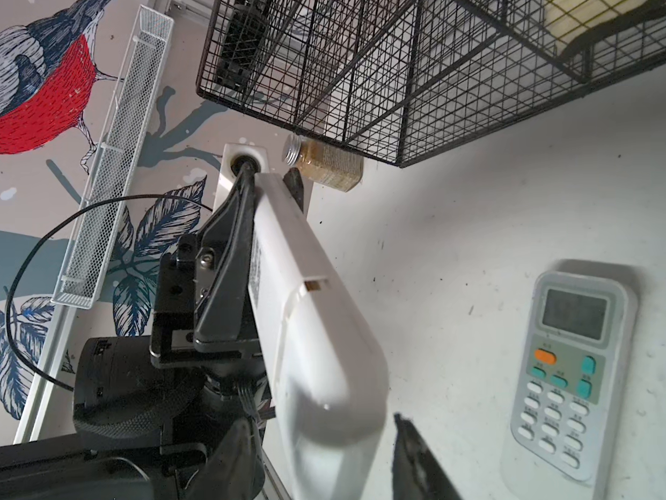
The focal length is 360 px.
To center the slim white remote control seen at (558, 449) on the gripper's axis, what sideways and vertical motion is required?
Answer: Right: 13.9 cm and down: 11.3 cm
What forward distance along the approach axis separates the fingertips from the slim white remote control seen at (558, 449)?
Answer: 7.0 cm
